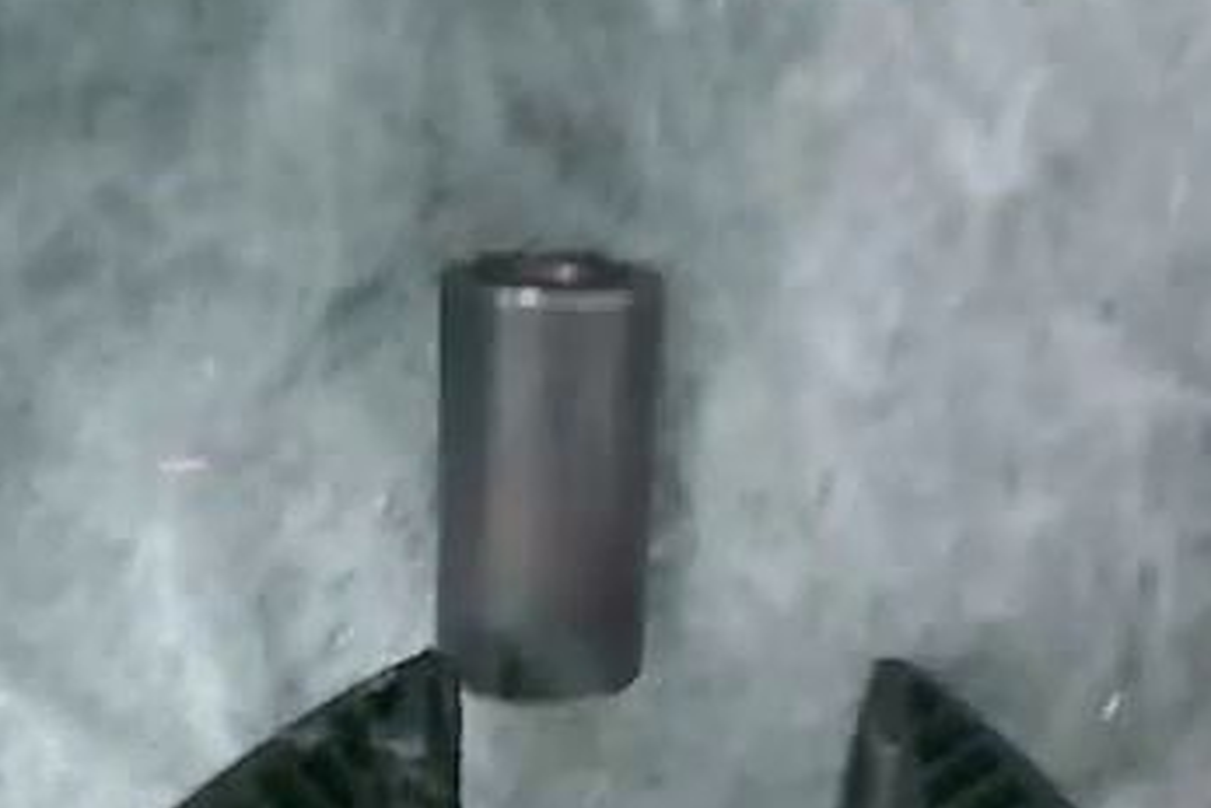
Query: Tell me the width of the short dark cylindrical metal sleeve at 551,473 in the real world. (in inches) Just the number.
Result: 0.7
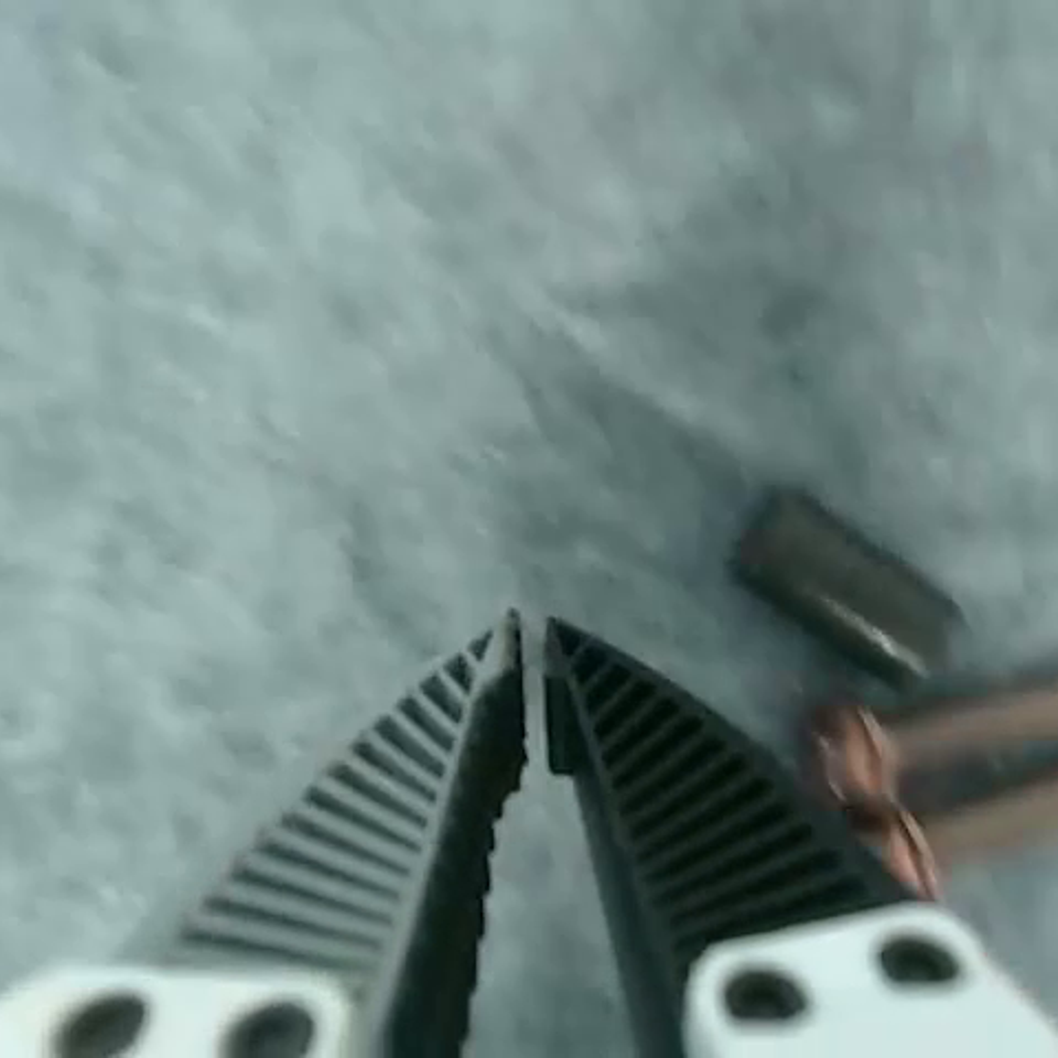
Query: Tell me the width of the loose sleeve at 845,585 in the real world. (in inches) Just the number.
Result: 0.7
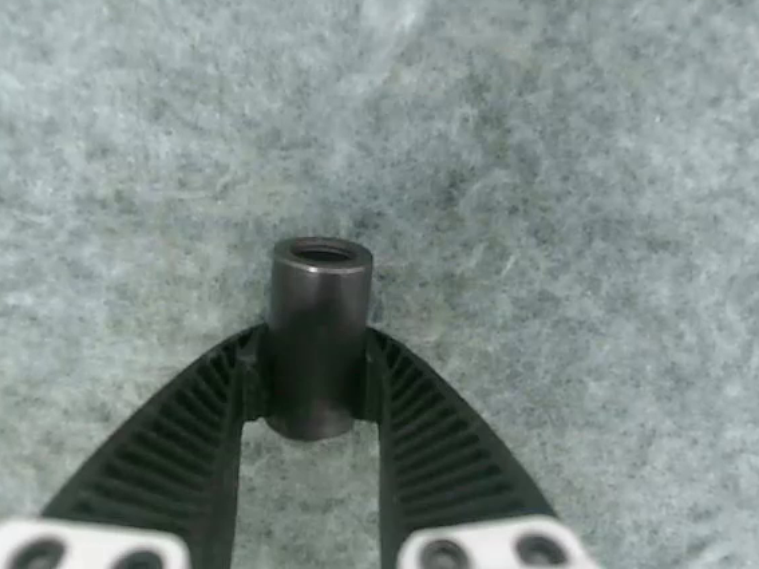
Query: Tell me the width of the dark sleeve at 320,313 in the real world. (in inches) Just the number.
Result: 0.8
